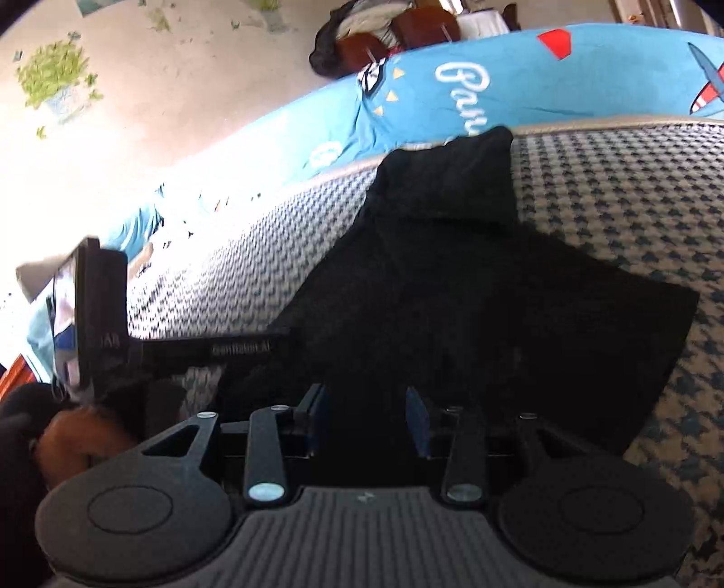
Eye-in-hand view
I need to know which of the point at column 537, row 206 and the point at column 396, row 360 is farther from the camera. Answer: the point at column 537, row 206
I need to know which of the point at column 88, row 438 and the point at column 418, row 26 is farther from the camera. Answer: the point at column 418, row 26
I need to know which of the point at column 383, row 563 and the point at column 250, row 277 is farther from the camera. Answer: the point at column 250, row 277
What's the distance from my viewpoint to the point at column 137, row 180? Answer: 101.1 centimeters
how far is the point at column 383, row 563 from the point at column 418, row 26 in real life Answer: 192.4 centimeters
